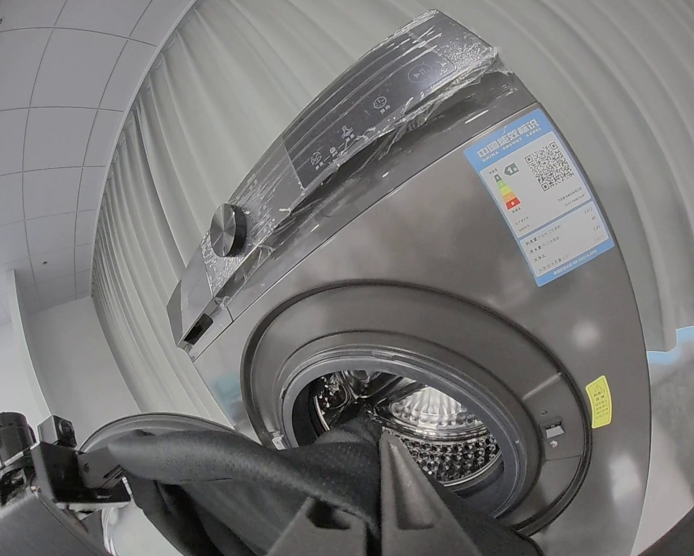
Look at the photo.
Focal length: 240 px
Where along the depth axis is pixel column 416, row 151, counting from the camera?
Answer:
0.164 m
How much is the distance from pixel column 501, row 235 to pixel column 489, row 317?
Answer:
0.062 m
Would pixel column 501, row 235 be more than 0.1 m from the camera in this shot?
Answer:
Yes
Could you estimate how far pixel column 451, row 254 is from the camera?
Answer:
0.167 m
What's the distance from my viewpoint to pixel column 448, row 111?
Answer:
0.148 m
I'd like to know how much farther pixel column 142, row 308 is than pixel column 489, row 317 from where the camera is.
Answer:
1.456 m
